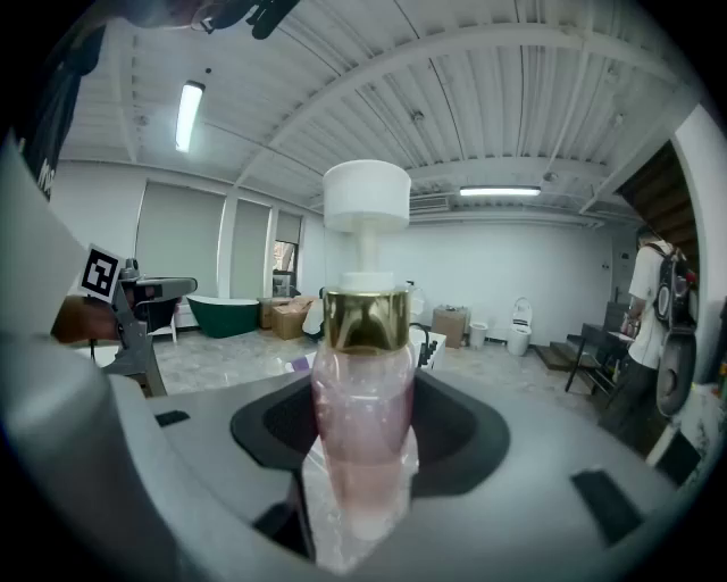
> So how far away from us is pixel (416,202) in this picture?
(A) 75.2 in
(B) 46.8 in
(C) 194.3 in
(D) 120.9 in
(D)
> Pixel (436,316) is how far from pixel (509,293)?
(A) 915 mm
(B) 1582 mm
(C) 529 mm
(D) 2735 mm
(B)
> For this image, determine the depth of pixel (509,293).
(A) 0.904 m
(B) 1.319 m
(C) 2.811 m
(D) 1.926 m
(C)
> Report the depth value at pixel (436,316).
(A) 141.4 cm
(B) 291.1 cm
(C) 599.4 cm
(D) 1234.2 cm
(B)
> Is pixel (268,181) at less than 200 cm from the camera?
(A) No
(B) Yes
(A)
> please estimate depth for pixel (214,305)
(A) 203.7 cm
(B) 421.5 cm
(A)
